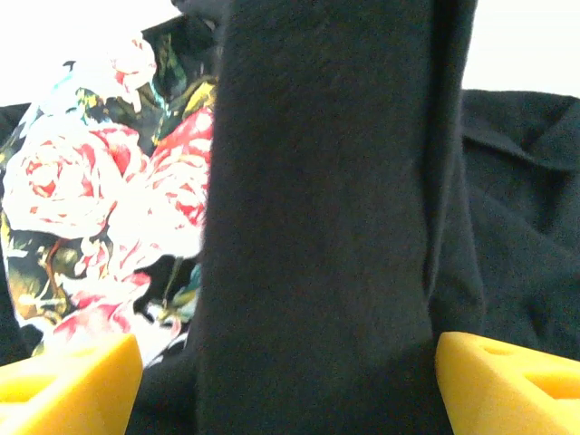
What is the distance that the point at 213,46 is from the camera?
246 mm

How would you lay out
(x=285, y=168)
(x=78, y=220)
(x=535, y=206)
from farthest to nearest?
(x=535, y=206) → (x=78, y=220) → (x=285, y=168)

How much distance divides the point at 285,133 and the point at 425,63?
0.04 m

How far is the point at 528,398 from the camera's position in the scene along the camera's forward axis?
0.06m

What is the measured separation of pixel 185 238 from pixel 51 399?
0.382 ft

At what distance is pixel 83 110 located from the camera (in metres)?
0.18

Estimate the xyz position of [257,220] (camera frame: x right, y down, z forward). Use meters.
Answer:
(-0.006, 0.000, 0.077)

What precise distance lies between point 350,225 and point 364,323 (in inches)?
0.96

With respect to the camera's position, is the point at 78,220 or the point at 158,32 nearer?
the point at 78,220

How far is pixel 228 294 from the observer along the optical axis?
0.08m

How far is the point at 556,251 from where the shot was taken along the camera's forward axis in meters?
0.18

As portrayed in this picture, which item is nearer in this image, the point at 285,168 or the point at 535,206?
the point at 285,168

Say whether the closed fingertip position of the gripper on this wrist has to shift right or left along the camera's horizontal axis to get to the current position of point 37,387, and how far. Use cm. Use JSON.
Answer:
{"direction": "left", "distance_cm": 5.0}

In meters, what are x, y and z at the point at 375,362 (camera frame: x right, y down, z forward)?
(0.022, 0.035, 0.087)

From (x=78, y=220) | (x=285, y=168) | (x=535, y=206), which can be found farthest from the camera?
(x=535, y=206)

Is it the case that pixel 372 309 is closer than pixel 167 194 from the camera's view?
Yes

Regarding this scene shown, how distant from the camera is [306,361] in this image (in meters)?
0.08

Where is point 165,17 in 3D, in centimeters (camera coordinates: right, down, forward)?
(-10.1, -16.9, 29.7)

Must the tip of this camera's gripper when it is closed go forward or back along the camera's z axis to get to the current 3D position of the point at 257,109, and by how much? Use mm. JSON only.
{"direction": "back", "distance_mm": 19}

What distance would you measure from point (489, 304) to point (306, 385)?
0.14m

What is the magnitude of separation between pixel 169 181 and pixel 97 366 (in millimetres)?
122

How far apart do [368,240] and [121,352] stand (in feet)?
0.21

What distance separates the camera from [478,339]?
0.08 meters

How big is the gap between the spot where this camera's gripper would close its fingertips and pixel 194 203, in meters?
0.11

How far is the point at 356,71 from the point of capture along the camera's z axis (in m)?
0.08

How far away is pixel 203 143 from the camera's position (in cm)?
19.6

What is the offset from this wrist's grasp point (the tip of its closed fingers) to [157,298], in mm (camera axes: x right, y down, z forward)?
(-60, 2, 73)
